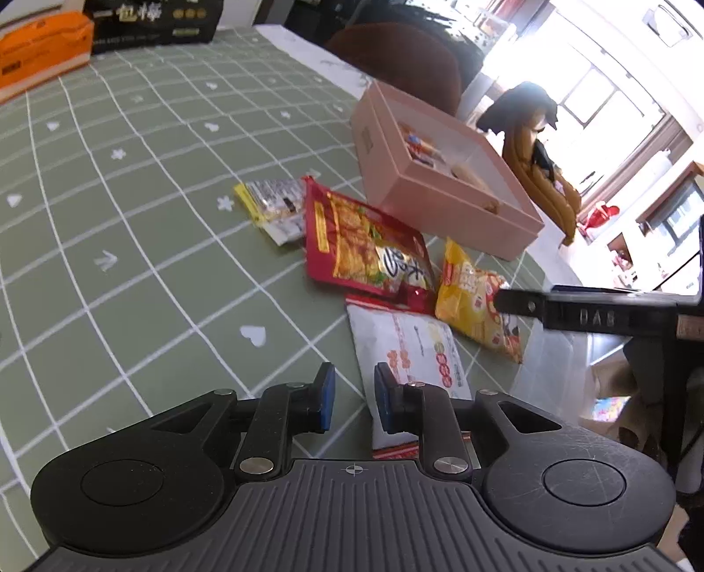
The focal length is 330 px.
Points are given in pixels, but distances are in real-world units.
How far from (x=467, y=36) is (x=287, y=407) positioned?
2357mm

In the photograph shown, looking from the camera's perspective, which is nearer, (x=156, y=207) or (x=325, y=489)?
(x=325, y=489)

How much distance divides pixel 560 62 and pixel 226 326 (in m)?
4.805

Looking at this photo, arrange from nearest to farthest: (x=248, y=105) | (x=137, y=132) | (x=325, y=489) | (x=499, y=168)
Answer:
(x=325, y=489) → (x=137, y=132) → (x=248, y=105) → (x=499, y=168)

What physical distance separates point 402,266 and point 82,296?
214 mm

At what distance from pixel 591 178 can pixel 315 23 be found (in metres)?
3.888

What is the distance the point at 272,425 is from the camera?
0.252 feet

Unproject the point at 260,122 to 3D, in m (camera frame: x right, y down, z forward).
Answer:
(-0.097, -0.178, 0.304)

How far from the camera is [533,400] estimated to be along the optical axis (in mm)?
255

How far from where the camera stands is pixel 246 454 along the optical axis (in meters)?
0.064

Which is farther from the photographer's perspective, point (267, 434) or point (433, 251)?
point (433, 251)

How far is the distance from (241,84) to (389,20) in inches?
80.19

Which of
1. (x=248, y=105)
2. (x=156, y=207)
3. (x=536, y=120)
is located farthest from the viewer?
(x=536, y=120)

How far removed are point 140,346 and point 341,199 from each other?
0.186 meters

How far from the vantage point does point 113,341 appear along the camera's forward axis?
13.9 centimetres

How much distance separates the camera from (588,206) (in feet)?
11.450

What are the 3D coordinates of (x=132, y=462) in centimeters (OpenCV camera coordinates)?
(-4.8, 3.7, 5.2)

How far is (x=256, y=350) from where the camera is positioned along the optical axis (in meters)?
0.176

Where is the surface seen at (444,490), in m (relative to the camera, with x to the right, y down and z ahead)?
(0.017, 0.038, 0.053)

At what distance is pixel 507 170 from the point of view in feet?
1.253

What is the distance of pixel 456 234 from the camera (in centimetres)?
31.8

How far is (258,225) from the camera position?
225 mm

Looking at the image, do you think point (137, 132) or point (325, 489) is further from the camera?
point (137, 132)
